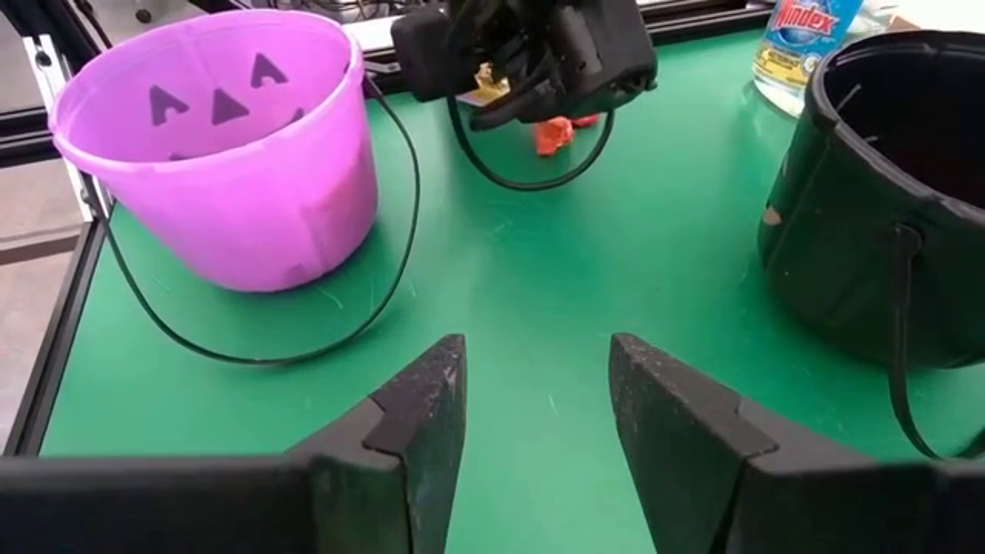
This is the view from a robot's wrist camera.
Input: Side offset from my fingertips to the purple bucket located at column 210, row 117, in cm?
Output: 22.5 left
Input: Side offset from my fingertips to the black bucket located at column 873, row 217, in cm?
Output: 16.9 right
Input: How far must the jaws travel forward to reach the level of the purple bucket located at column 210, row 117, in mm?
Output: 298
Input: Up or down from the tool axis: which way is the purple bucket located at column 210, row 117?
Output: up
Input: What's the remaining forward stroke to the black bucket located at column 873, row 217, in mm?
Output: 132
